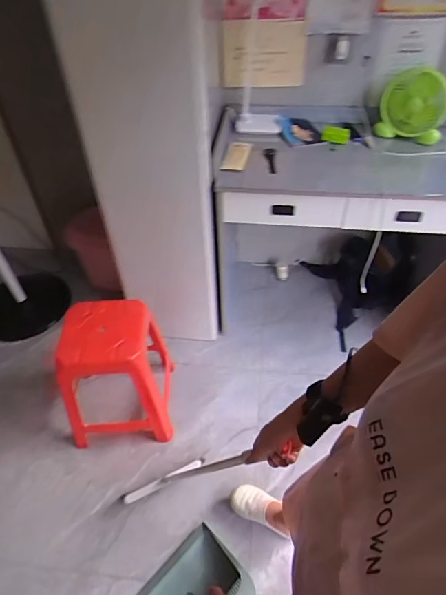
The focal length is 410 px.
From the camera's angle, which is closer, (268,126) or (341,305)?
(268,126)

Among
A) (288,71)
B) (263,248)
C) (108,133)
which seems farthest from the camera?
(263,248)

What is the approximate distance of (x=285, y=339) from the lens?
1741mm

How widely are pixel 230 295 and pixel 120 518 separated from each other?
1.01 meters

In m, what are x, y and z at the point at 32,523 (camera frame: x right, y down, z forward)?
(-0.585, 0.693, 1.260)

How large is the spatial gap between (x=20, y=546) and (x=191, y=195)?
135.8 centimetres

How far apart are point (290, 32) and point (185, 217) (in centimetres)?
79.8

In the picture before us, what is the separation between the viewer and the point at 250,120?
1.46m

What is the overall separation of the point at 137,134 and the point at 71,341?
82.4 centimetres

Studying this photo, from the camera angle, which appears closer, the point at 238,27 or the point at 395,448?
the point at 395,448

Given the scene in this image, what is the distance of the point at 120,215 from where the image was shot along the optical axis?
174.5 centimetres

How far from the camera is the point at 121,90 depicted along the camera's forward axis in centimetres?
137.8

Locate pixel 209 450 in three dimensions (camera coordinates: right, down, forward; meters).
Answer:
(-0.045, 0.518, 1.379)

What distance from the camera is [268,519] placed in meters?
1.17

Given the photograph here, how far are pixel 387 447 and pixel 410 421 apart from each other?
0.03m

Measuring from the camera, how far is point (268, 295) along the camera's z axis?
189.7 centimetres

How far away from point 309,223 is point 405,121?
483 millimetres

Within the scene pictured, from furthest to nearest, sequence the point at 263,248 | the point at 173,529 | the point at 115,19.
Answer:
1. the point at 263,248
2. the point at 173,529
3. the point at 115,19

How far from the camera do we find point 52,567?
46.26 inches

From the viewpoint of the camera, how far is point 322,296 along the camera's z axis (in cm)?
186.1

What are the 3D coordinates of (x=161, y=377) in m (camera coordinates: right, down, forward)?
(-0.236, 0.305, 1.565)

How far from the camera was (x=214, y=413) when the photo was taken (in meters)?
1.53

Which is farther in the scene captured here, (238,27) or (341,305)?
(341,305)
